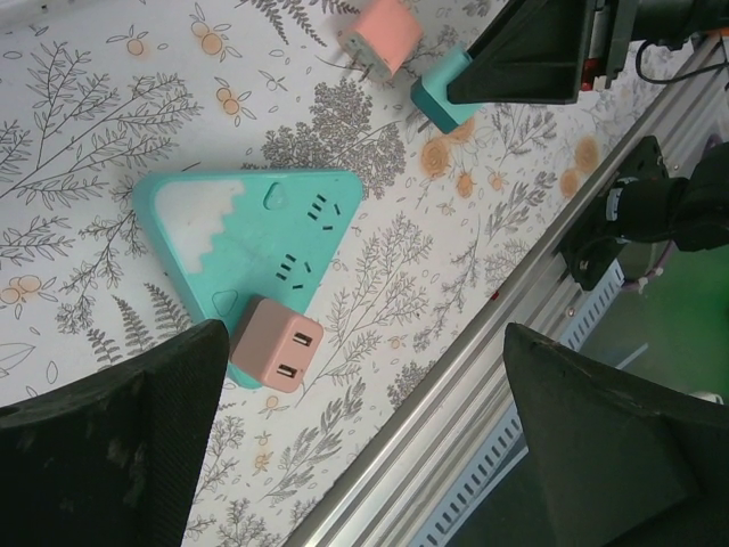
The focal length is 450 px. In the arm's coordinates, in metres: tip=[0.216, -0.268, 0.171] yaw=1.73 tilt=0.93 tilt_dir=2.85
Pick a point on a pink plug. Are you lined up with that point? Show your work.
Pink plug: at (275, 342)
Spot straight below the gripper: (264, 298)
Gap right in the image ≈ -0.001 m
Gap up in the image ≈ -0.021 m
Image right, in the arm's axes = (cos(yaw), sin(yaw)) = (cos(1.73), sin(1.73)) = (-0.159, 0.987)
Image up, in the arm's axes = (-sin(yaw), cos(yaw)) = (-0.987, -0.159)
Move = gap right × image right + gap up × image up = -0.001 × (-0.159, 0.987) + (-0.021) × (-0.987, -0.159) = (0.021, 0.002) m
Target = tip + move = (0.216, -0.268) + (0.021, 0.002) = (0.237, -0.266) m
Distance to move = √(0.021² + 0.002²) = 0.021 m
Lined up (within 0.02 m)? 0.021 ≥ 0.02, so no
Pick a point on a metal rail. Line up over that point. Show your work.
Metal rail: at (388, 492)
Spot straight below the gripper: (264, 298)
Gap right in the image ≈ 0.124 m
Gap up in the image ≈ -0.178 m
Image right, in the arm's axes = (cos(yaw), sin(yaw)) = (cos(1.73), sin(1.73)) = (-0.159, 0.987)
Image up, in the arm's axes = (-sin(yaw), cos(yaw)) = (-0.987, -0.159)
Move = gap right × image right + gap up × image up = 0.124 × (-0.159, 0.987) + (-0.178) × (-0.987, -0.159) = (0.156, 0.151) m
Target = tip + move = (0.216, -0.268) + (0.156, 0.151) = (0.372, -0.117) m
Distance to move = √(0.156² + 0.151²) = 0.217 m
Lined up before moving (within 0.02 m)? 0.217 ≥ 0.02, so no
